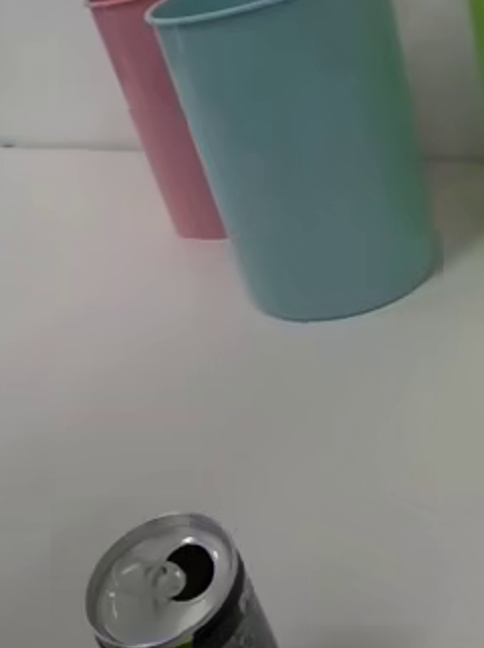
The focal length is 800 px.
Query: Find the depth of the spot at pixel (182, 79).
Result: 489 mm
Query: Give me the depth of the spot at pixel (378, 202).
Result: 508 mm
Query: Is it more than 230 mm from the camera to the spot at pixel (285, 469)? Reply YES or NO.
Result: YES
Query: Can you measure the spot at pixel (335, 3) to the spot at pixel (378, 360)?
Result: 216 mm
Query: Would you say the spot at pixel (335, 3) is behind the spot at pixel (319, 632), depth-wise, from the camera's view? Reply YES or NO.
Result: YES
